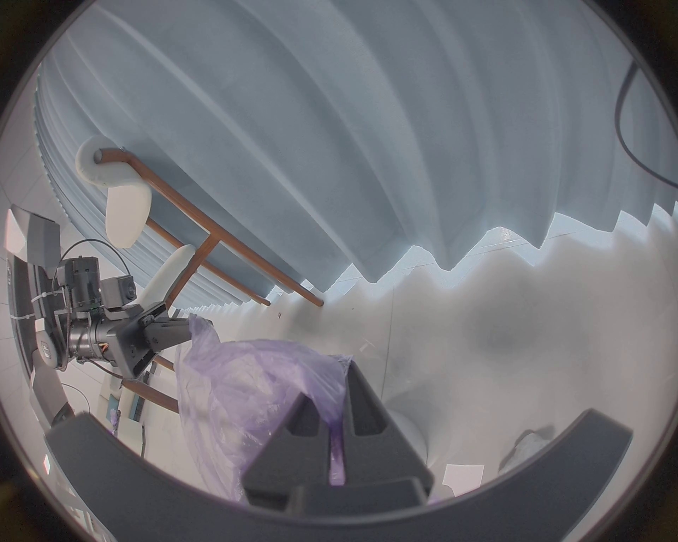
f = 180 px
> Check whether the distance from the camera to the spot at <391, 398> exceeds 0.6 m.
no
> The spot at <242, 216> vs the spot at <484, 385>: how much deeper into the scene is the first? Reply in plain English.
Around 0.163 m deeper.
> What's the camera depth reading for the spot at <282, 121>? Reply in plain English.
0.242 m, roughly.
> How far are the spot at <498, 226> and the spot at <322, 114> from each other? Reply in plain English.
The distance is about 0.445 m.
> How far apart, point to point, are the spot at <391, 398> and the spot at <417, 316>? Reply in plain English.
Best guess: 0.189 m.
